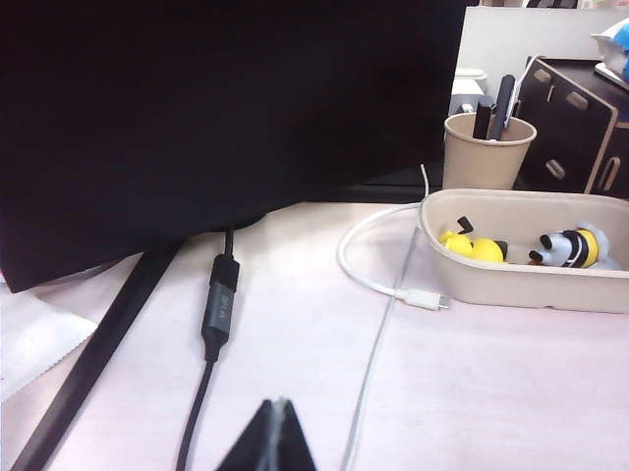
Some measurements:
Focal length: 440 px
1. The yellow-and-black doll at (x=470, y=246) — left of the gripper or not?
Nope.
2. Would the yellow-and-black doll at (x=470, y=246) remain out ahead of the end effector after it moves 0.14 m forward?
Yep.
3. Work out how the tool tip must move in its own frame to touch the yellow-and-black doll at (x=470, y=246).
Right 0.121 m; down 0.094 m; forward 0.234 m.
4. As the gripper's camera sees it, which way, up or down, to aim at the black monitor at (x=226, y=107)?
Up.
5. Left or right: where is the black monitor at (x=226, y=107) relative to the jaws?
Left.
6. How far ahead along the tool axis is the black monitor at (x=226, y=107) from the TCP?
0.228 m.
